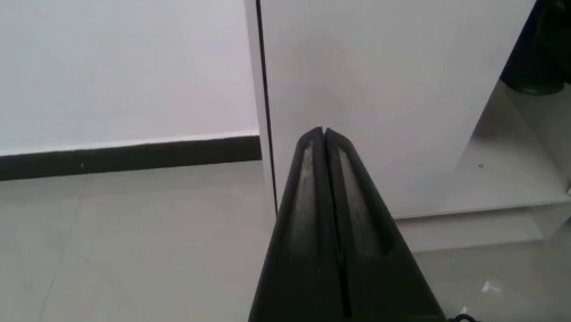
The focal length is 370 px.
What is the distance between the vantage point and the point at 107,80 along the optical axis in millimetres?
499

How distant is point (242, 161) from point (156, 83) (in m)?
0.183

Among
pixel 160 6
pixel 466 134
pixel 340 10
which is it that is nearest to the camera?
pixel 340 10

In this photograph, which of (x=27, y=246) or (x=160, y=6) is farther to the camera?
(x=27, y=246)

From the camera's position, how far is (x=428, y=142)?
344 mm

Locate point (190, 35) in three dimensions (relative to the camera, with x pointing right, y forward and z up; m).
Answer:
(-0.120, 0.465, 0.158)

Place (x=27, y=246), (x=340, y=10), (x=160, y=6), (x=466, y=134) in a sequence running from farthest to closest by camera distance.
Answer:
(x=27, y=246)
(x=160, y=6)
(x=466, y=134)
(x=340, y=10)

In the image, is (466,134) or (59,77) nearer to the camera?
(466,134)

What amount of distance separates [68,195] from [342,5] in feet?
1.792

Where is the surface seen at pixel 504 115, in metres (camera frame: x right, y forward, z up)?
(0.320, 0.529, 0.067)

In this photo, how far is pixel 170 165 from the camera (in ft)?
1.980

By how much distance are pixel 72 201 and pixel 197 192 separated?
19.8 cm

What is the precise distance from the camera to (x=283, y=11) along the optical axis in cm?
23.5

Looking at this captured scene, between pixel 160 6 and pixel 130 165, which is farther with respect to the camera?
pixel 130 165

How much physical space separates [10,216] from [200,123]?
329mm

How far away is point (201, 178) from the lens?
23.79 inches

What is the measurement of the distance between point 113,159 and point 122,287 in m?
0.197

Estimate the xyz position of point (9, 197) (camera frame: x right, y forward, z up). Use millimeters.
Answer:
(-442, 594, -58)

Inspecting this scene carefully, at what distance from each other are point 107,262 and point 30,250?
0.399ft

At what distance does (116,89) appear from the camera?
1.672 ft

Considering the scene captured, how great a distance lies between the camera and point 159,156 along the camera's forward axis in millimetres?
589

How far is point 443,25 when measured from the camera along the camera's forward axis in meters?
0.253

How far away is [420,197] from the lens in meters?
0.413
